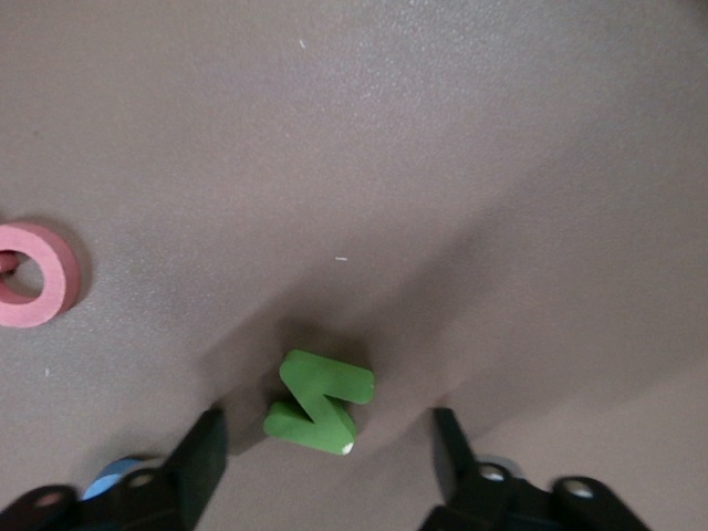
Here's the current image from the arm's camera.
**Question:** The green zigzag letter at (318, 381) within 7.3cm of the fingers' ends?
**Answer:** yes

